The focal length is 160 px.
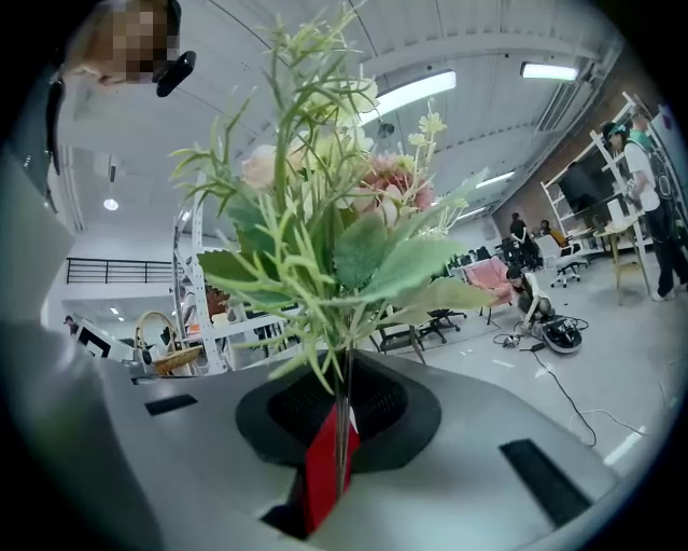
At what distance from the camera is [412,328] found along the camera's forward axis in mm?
1635

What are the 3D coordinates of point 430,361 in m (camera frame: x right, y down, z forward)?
(0.977, 0.987, 1.602)

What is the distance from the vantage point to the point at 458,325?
7.195ft

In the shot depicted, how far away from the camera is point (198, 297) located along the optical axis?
0.605m

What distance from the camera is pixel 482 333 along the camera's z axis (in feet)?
5.362

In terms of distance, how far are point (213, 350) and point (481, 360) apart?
2.085 metres

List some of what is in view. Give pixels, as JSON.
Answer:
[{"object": "blooms", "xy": [391, 180]}, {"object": "stems", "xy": [340, 429]}]

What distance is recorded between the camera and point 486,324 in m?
1.815

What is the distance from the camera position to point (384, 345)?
1823 mm

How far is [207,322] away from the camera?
23.76 inches

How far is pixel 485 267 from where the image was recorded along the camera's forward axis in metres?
2.198

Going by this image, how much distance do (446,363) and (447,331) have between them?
0.846 metres

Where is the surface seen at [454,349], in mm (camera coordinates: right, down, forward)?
(1310, 889, 1610)
